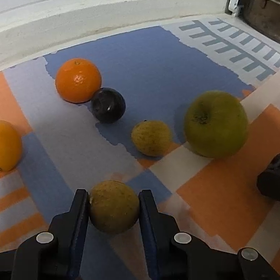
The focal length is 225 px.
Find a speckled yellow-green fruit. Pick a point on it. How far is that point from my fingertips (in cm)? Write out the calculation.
Where the fingertips would meet: pixel (112, 197), depth ~ 13.1 cm
Speckled yellow-green fruit: pixel (114, 212), depth ~ 9.9 cm
Forward = object depth - fingertip depth = 9.9 - 13.1 = -3.2 cm
Right of the fingertips ~ 0.1 cm
Down from the fingertips ~ -0.1 cm
Distance = sqrt(forward**2 + right**2 + down**2) = sqrt((-3.2)**2 + 0.1**2 + (-0.1)**2) = 3.2 cm
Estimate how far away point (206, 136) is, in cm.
13.9
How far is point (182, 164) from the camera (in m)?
0.156
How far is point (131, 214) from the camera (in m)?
0.103
